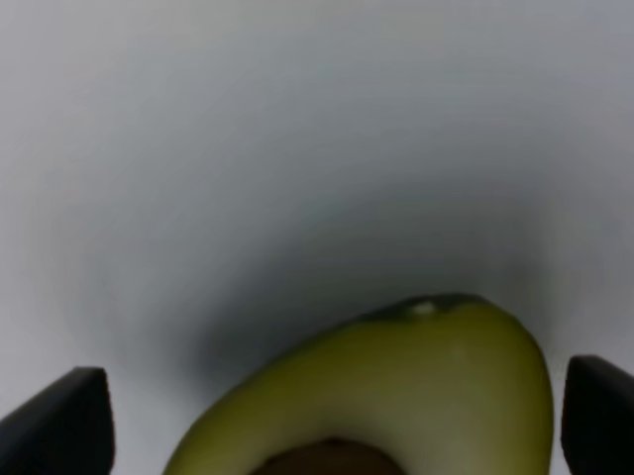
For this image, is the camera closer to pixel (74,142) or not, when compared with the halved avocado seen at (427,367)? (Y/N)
N
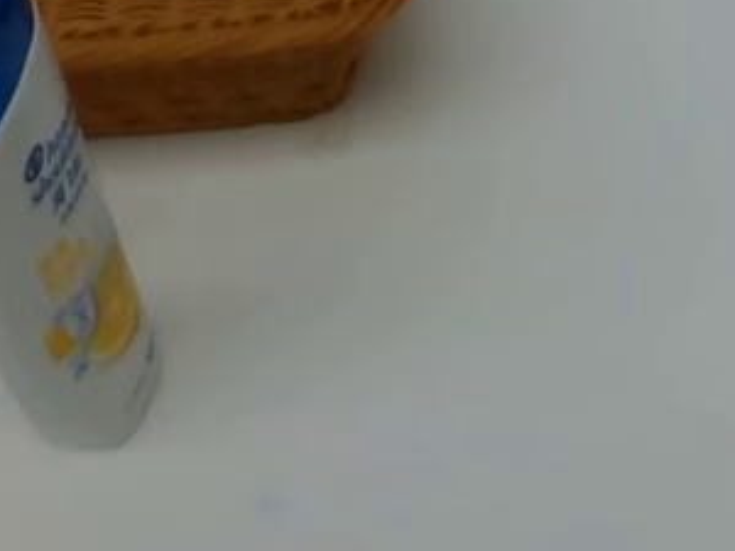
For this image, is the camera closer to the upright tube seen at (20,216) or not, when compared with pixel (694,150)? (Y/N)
Y
